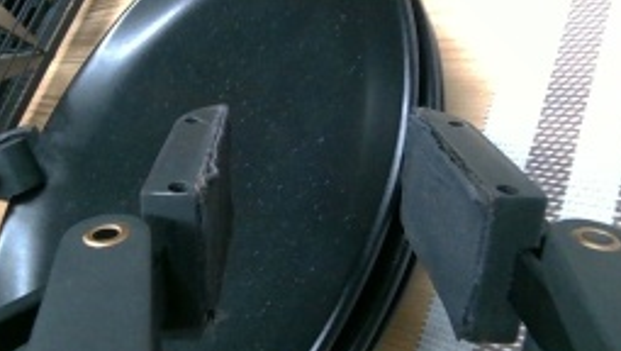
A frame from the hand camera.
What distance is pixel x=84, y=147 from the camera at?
Approx. 257 millimeters.
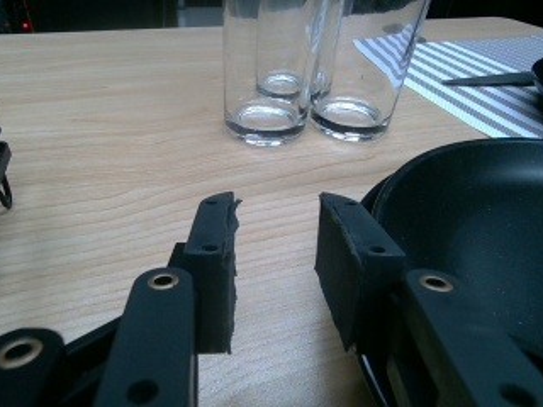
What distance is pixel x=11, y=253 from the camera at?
Approx. 156 millimeters.
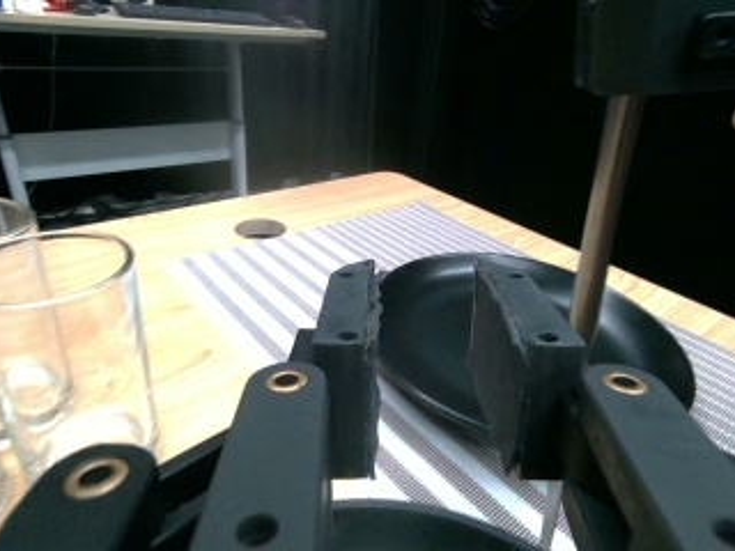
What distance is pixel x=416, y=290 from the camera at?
Approx. 381 millimeters.
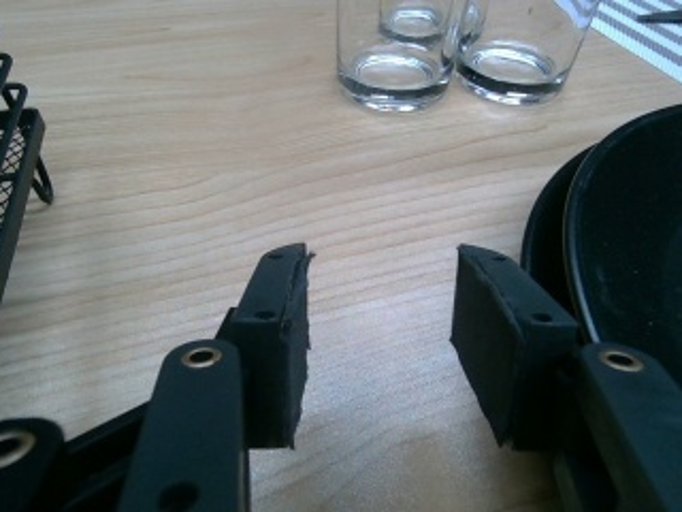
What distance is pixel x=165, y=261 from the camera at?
Approx. 155 millimeters.
